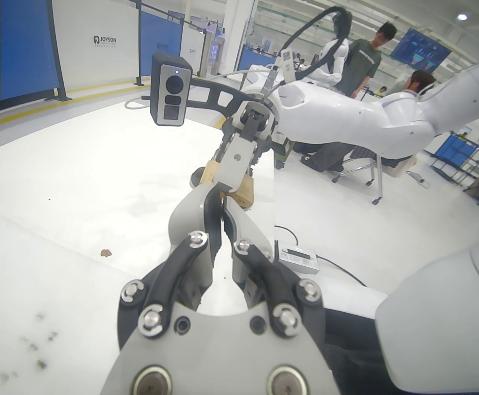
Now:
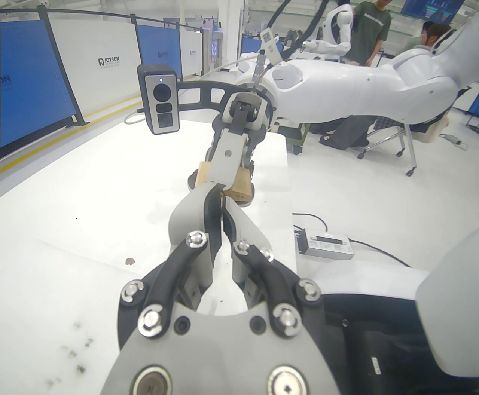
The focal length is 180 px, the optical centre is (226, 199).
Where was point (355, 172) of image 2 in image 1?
[328, 193]
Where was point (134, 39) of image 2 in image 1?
[135, 24]
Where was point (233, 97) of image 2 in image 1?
[244, 104]
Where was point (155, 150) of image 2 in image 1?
[145, 140]
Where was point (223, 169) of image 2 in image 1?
[231, 171]
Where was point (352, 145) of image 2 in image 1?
[329, 169]
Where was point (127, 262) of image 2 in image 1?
[102, 254]
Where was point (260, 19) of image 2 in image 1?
[262, 34]
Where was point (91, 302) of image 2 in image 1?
[57, 292]
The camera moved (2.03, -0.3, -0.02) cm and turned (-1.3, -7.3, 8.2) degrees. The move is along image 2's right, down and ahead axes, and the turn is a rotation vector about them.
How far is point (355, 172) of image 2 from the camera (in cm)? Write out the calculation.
Match in image 1: (328, 193)
Lens distortion: small
Without the rotation = (328, 193) rotated by (1.3, 7.3, -8.2) degrees = (359, 171)
Disparity in x = 359 - 355 = 4 px, too small to triangulate
Depth by eye ≈ 178.2 cm
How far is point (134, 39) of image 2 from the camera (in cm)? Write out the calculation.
Match in image 1: (135, 24)
Lens distortion: too large to triangulate
Depth by eye ≈ 249.8 cm
